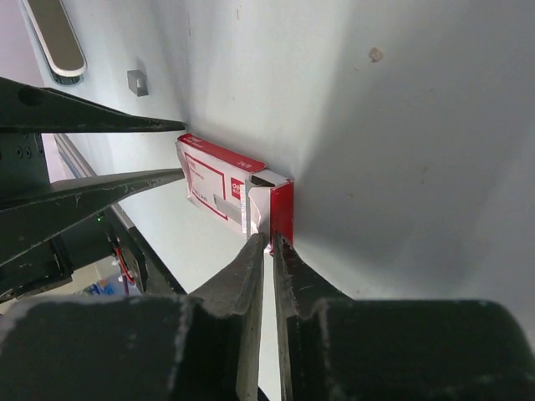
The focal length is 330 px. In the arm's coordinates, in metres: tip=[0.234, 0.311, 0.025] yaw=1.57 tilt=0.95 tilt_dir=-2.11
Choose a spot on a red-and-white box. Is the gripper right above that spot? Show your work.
Red-and-white box: at (232, 185)
Where the gripper would land: (278, 235)
Error right in the image ≈ -0.015 m
Error up in the image ≈ 0.024 m
Image right, in the arm's axes = (cos(yaw), sin(yaw)) = (cos(1.57), sin(1.57)) = (0.001, 1.000)
Image up, in the arm's axes = (-sin(yaw), cos(yaw)) = (-1.000, 0.001)
Move = error right * image right + error up * image up = -0.015 * (0.001, 1.000) + 0.024 * (-1.000, 0.001) = (-0.024, -0.015) m
Goal = tip + move = (0.234, 0.311) + (-0.024, -0.015) = (0.210, 0.296) m
Distance to move = sqrt((-0.024)^2 + (-0.015)^2) = 0.028 m
Lined up (within 0.02 m)? 0.028 >= 0.02, so no
